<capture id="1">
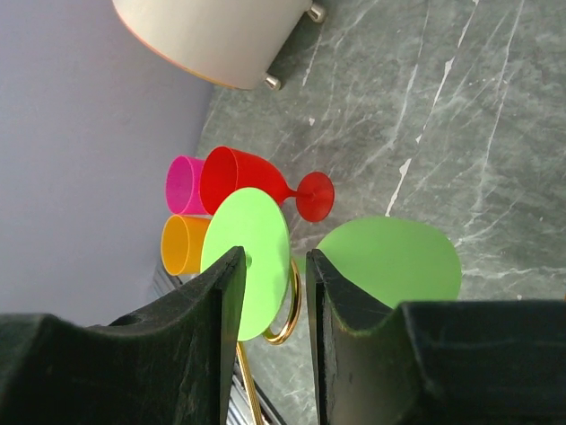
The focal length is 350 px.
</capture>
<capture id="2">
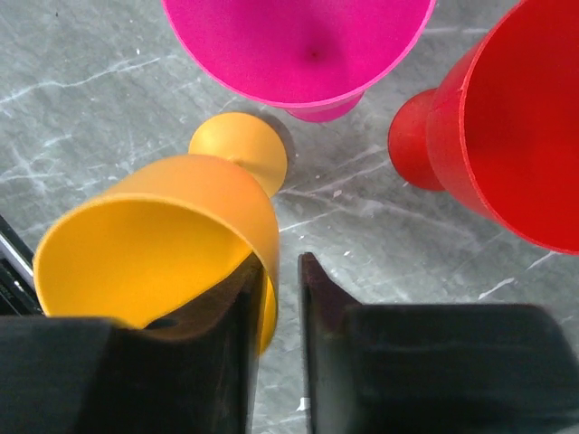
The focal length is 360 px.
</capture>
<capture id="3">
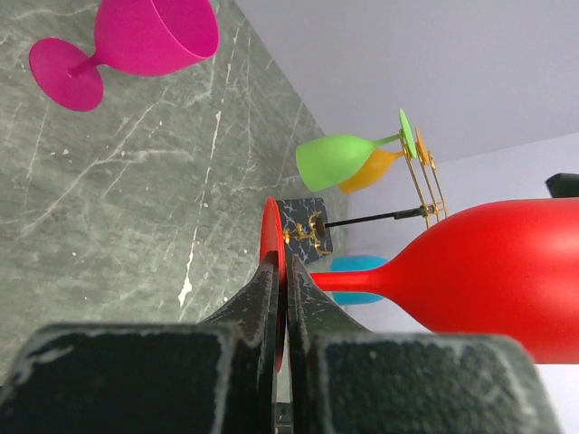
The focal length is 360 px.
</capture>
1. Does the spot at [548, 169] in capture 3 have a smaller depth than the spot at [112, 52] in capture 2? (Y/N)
N.
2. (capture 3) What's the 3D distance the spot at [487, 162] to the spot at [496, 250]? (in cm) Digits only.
99.0
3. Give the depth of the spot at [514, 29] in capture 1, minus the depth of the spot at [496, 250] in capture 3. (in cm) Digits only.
18.9
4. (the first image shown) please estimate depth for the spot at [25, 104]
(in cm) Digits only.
60.9
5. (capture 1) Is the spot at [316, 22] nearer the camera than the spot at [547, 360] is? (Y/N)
N.
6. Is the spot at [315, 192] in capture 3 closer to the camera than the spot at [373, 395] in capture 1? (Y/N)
N.
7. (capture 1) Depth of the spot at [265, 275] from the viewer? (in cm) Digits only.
15.9
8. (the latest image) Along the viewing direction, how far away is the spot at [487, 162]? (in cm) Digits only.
100.0
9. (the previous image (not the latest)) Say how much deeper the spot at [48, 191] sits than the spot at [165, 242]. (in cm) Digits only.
13.7
